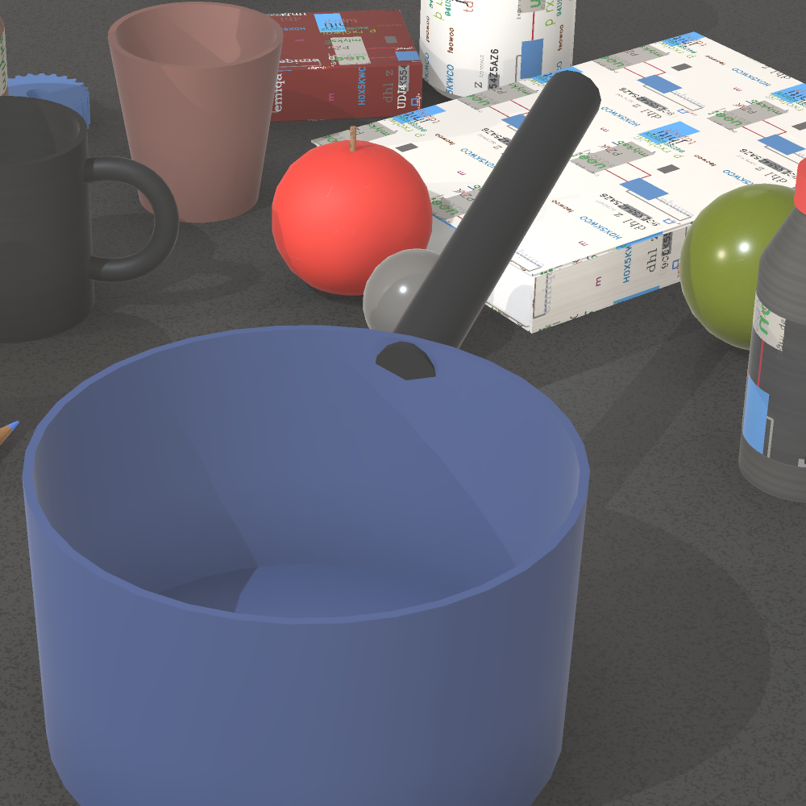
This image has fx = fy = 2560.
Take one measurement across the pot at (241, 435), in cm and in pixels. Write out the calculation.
Actual size ≈ 16.7 cm
Opposite edges: (35, 429), (584, 445)
Size in pixels = √((584 - 35)² + (445 - 429)²) = 549 px
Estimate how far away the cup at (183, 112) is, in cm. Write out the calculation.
Actual size ≈ 6.4 cm
Opposite edges: (122, 112), (271, 112)
Size in pixels = 271 - 122 = 149 px
Distance = focal length × actual size / size in pixels = 2560 × 6.4 / 149 = 110.0 cm
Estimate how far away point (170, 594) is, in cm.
86.5
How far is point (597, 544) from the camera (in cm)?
90.5
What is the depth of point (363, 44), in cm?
122.6
